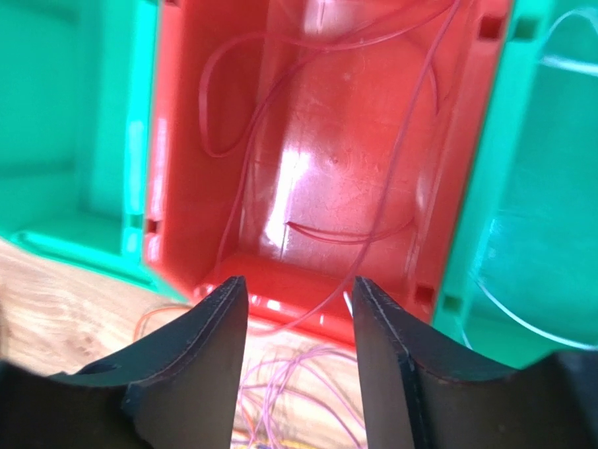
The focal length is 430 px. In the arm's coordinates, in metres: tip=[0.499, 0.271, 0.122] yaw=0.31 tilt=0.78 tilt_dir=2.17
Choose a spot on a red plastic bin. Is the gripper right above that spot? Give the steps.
Red plastic bin: at (318, 159)
Going straight down, the gripper lands at: (344, 244)
Gap right in the picture ~ -0.014 m
Gap up in the picture ~ 0.046 m
Picture right, in the arm's axes = (cos(yaw), sin(yaw)) = (cos(0.31), sin(0.31)) = (0.952, 0.305)
Picture up, in the arm's axes = (-sin(yaw), cos(yaw)) = (-0.305, 0.952)
Move = gap right * picture right + gap up * picture up = -0.014 * (0.952, 0.305) + 0.046 * (-0.305, 0.952) = (-0.027, 0.040) m
Target = tip + move = (0.499, 0.271) + (-0.027, 0.040) = (0.472, 0.311) m
Length of the move = sqrt((-0.027)**2 + 0.040**2) = 0.048 m
Lined up (within 0.02 m)? 0.048 >= 0.02, so no
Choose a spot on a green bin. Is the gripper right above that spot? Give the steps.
Green bin: at (593, 175)
Going straight down, the gripper lands at: (344, 244)
Gap right in the picture ~ 0.117 m
Gap up in the picture ~ 0.036 m
Picture right, in the arm's axes = (cos(yaw), sin(yaw)) = (cos(0.31), sin(0.31)) = (0.952, 0.305)
Picture up, in the arm's axes = (-sin(yaw), cos(yaw)) = (-0.305, 0.952)
Move = gap right * picture right + gap up * picture up = 0.117 * (0.952, 0.305) + 0.036 * (-0.305, 0.952) = (0.100, 0.070) m
Target = tip + move = (0.499, 0.271) + (0.100, 0.070) = (0.599, 0.341) m
Length of the move = sqrt(0.100**2 + 0.070**2) = 0.122 m
Lined up (within 0.02 m)? 0.122 >= 0.02, so no
